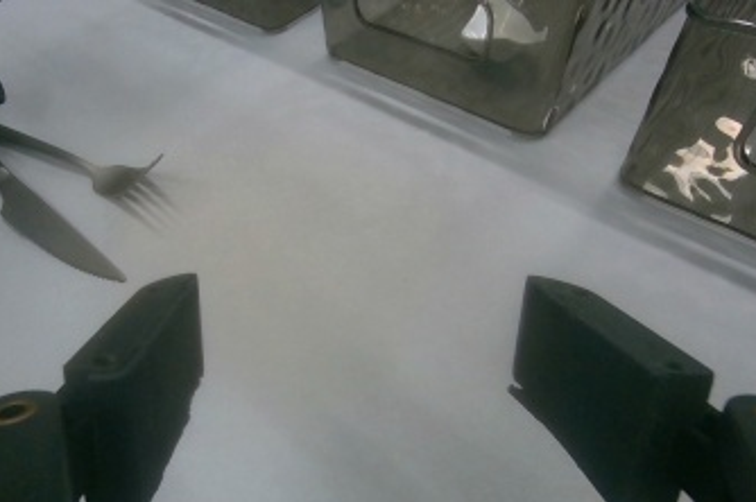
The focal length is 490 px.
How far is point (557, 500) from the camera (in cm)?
14.9
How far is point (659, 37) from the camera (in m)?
0.280
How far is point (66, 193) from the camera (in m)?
0.270
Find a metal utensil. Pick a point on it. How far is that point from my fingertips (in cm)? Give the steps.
Where the fingertips would meet: pixel (353, 300), depth ≈ 11.2 cm
Metal utensil: pixel (30, 213), depth ≈ 26.4 cm
Forward = object depth - fingertip depth = 26.4 - 11.2 = 15.2 cm
Right of the fingertips ≈ -16.2 cm
Down from the fingertips ≈ -3.8 cm
Straight-line distance = sqrt(forward^2 + right^2 + down^2) = sqrt(15.2^2 + (-16.2)^2 + (-3.8)^2) = 22.5 cm
